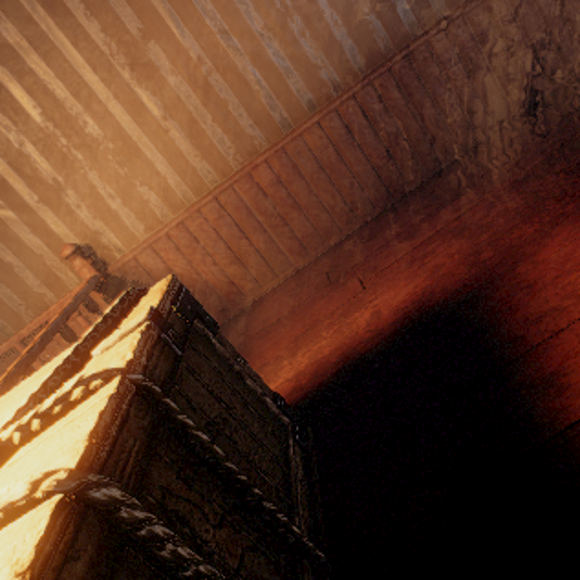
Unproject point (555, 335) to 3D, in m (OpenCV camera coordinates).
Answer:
(0.94, 0.16, 1.97)

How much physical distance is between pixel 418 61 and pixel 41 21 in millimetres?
2492

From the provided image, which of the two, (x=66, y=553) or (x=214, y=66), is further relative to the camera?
(x=214, y=66)

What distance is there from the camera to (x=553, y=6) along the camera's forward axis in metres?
4.11

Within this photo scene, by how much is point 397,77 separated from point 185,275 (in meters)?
2.14

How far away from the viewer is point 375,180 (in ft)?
14.6

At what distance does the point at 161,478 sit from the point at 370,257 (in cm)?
270

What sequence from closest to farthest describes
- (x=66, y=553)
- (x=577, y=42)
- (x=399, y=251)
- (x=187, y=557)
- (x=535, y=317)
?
1. (x=66, y=553)
2. (x=187, y=557)
3. (x=535, y=317)
4. (x=399, y=251)
5. (x=577, y=42)

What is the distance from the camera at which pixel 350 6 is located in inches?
163

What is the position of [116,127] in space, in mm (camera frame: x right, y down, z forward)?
(-1176, -1111, 4353)

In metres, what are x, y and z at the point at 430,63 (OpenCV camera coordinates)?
(1.02, -1.60, 4.21)

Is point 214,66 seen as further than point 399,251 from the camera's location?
Yes

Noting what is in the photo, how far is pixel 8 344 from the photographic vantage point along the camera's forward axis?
471cm

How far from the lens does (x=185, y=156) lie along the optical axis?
4425 mm

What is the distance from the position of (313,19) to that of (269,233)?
1500 millimetres

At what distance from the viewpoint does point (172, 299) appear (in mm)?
2090

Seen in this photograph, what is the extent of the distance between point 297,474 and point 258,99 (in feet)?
9.89

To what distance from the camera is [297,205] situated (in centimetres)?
451

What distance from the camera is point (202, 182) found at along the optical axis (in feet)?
14.7

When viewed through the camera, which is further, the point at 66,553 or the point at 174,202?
the point at 174,202

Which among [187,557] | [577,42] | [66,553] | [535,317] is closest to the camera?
[66,553]

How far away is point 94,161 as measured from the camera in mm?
4426

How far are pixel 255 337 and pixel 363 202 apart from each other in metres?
1.37
